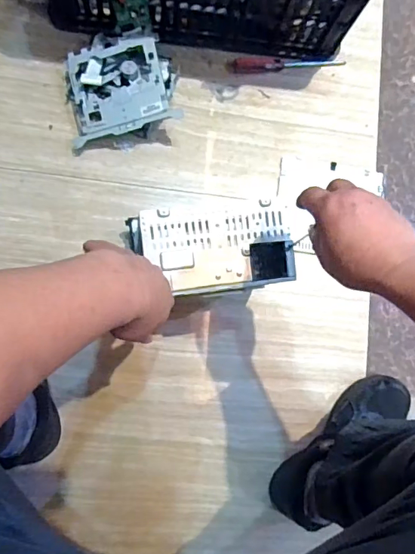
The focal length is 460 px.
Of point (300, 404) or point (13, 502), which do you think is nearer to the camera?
point (13, 502)

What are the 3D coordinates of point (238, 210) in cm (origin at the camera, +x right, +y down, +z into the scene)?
(3.6, -7.8, 54.5)

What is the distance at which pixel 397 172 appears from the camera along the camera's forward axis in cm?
79.0

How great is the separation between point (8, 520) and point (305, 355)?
1.710ft

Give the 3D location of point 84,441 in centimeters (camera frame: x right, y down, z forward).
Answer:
(-17.9, 24.0, 67.2)

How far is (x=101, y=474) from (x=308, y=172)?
1.890 feet

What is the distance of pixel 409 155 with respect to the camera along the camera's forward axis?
80.0 cm

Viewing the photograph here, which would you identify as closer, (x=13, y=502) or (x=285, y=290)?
(x=13, y=502)

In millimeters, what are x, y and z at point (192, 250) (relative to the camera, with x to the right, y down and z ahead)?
(-18, -31, 539)

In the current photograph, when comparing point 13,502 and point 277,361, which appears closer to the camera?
point 13,502

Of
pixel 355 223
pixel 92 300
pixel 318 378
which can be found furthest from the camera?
pixel 318 378

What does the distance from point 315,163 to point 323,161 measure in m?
0.01

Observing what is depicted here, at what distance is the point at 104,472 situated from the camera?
0.68 metres

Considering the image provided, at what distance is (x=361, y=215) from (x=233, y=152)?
0.43 meters

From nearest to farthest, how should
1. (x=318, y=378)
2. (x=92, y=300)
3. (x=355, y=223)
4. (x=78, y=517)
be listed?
(x=92, y=300) < (x=355, y=223) < (x=78, y=517) < (x=318, y=378)

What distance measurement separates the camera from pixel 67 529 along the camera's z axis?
0.65 meters

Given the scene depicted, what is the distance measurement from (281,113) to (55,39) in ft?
1.27

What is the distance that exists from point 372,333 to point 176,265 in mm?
390

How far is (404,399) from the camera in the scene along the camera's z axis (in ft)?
2.26

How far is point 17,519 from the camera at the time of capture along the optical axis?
0.31 meters

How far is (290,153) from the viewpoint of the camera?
0.78m

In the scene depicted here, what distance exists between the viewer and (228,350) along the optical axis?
71.6 cm

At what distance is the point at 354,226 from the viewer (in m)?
0.38
